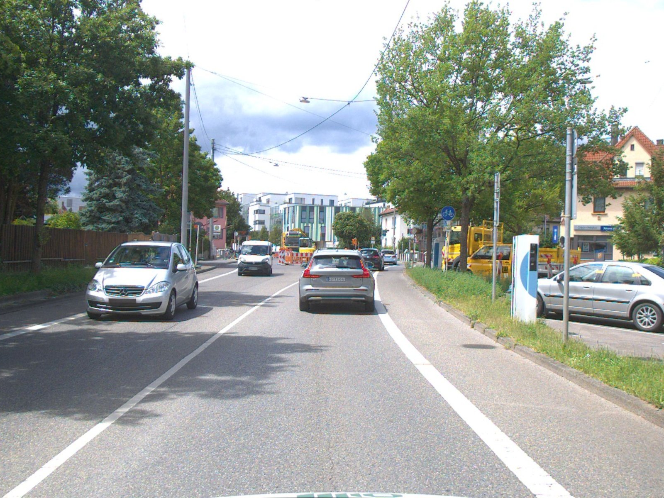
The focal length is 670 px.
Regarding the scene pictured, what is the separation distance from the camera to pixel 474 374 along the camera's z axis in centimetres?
843

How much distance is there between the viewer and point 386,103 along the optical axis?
94.5 feet

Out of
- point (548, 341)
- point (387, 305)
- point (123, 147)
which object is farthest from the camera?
point (123, 147)

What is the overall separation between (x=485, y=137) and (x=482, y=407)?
1733 centimetres

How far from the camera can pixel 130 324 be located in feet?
43.0

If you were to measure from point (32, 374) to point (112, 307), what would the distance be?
619 centimetres

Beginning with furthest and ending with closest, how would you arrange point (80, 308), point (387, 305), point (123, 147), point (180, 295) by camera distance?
point (123, 147)
point (387, 305)
point (80, 308)
point (180, 295)

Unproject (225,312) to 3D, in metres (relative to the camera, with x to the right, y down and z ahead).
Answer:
(-2.54, 1.44, 15.87)

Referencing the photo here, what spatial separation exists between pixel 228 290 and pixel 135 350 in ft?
46.4

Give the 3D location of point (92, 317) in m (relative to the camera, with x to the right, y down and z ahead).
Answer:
(-5.14, 1.41, 14.29)

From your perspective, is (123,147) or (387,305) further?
(123,147)

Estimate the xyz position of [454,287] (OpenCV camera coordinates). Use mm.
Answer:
(3340, 1008, 18417)

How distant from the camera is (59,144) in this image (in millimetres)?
17020

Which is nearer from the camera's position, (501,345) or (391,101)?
(501,345)

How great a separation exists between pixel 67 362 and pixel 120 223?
3487 cm

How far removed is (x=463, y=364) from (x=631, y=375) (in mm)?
2219

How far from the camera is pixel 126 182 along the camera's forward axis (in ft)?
138

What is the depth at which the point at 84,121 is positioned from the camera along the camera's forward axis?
696 inches

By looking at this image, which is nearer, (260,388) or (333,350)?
(260,388)

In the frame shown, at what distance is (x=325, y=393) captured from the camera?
7.11m

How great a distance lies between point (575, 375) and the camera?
819cm

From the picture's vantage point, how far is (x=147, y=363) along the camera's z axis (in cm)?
876

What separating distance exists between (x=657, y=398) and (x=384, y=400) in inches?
103
